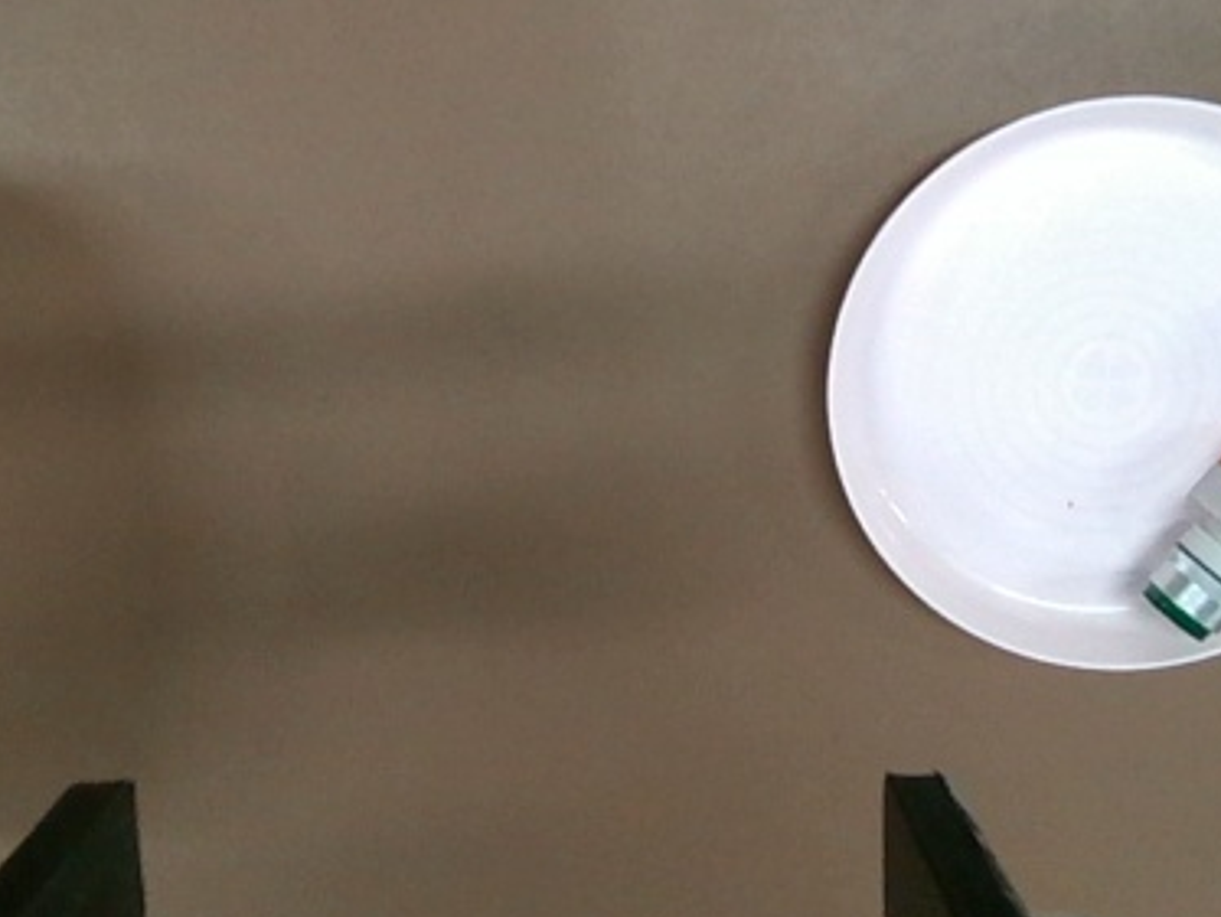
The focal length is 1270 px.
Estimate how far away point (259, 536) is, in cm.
46.0
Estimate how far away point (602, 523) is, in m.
0.44
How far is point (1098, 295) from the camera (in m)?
0.41
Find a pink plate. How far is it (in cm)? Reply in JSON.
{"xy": [1078, 370], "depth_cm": 41.4}
